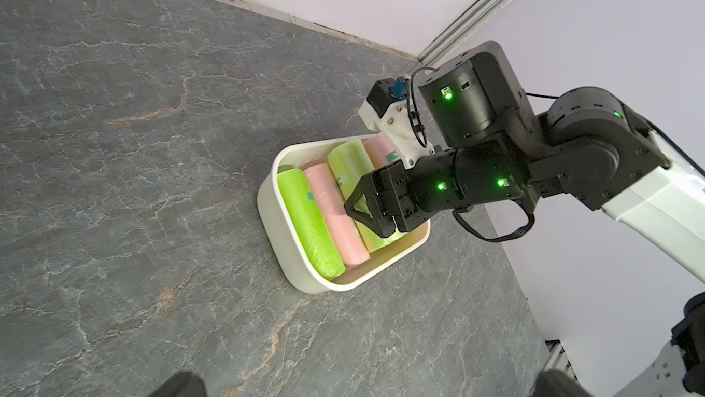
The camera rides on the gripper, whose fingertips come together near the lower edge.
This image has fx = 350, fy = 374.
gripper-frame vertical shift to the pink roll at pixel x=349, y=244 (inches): 6 down
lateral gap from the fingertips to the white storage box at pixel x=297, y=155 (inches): 3 left
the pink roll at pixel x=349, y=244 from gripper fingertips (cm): 32
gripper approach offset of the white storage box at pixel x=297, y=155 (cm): 32
